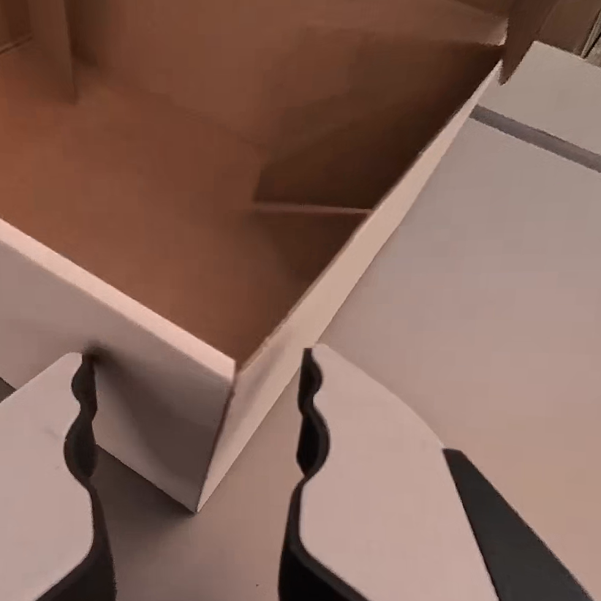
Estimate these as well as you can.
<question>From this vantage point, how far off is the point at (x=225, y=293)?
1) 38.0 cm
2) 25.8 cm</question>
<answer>2</answer>
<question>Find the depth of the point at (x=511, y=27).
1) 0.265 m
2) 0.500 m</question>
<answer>1</answer>
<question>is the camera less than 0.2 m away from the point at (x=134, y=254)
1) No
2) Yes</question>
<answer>1</answer>
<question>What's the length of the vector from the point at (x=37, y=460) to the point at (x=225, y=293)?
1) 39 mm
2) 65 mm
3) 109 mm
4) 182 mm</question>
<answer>4</answer>
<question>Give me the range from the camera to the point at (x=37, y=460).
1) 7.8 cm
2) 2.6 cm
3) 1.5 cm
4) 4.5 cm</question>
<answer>1</answer>
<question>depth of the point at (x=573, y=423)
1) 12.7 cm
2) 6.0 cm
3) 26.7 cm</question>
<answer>3</answer>
